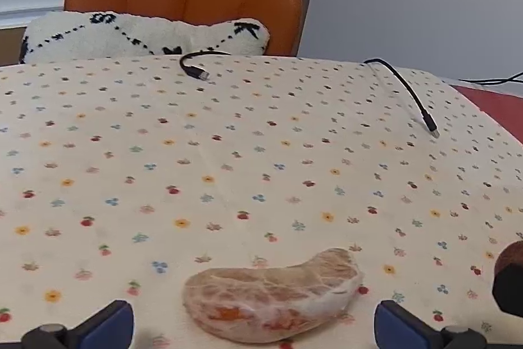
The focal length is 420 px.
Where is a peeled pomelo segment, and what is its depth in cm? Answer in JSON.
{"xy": [273, 298], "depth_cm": 17.1}
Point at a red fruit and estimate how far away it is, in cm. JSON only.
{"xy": [522, 256], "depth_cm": 13.2}
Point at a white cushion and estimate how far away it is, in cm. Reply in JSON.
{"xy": [149, 36], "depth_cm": 70.4}
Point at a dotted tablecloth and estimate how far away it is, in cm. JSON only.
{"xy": [149, 169], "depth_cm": 26.2}
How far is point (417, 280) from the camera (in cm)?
22.5
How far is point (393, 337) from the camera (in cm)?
12.6
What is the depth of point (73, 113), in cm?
30.2
